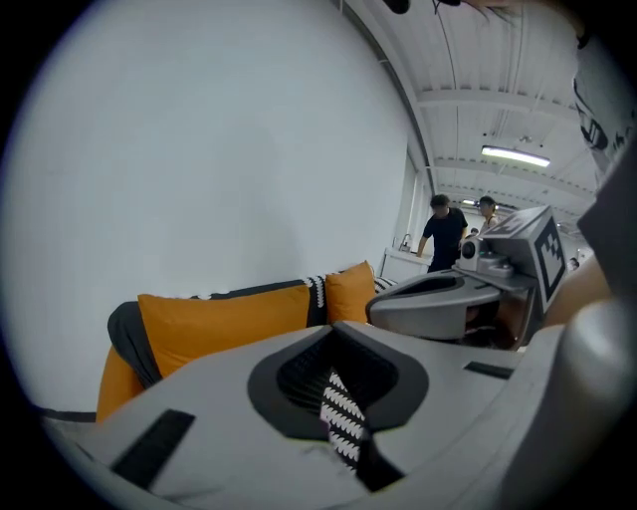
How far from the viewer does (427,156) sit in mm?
2507

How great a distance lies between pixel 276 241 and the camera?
2.125 feet

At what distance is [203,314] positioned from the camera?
33.3 centimetres

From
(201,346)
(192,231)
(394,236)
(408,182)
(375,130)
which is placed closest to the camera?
(201,346)

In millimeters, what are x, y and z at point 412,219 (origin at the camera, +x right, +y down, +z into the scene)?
(2101, -801, 3206)

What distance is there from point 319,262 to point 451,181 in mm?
4723

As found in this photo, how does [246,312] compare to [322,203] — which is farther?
[322,203]

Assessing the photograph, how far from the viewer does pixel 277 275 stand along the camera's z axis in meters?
0.686

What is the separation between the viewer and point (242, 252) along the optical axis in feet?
1.781

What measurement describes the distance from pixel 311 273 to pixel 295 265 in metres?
0.136

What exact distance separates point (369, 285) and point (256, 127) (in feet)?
3.415

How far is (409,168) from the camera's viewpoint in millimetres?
2613

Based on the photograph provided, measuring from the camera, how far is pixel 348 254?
1.136 meters

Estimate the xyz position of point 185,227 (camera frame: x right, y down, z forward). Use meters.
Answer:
(-0.442, -0.083, 0.377)

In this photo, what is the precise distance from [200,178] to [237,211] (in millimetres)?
171

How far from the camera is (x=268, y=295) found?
0.521 meters

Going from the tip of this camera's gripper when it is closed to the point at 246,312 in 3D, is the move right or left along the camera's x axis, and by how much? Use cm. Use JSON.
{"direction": "left", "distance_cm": 25.0}

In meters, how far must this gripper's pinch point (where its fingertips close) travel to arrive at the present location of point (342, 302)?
0.714

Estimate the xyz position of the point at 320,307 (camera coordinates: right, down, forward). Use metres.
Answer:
(-0.015, 0.310, 0.833)

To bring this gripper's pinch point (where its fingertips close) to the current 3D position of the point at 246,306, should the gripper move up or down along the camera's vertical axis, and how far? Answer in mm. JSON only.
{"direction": "down", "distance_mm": 116}

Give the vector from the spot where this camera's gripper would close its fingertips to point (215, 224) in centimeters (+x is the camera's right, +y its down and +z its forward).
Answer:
(-38.1, -15.3, 33.9)

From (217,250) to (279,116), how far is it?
0.609m

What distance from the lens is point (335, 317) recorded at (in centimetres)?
79.1

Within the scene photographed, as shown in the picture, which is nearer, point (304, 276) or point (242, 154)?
point (242, 154)

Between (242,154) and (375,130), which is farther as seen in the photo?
(375,130)

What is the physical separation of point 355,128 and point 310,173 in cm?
59.4

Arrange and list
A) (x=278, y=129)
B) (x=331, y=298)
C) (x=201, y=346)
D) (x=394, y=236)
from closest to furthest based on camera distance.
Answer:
1. (x=201, y=346)
2. (x=278, y=129)
3. (x=331, y=298)
4. (x=394, y=236)
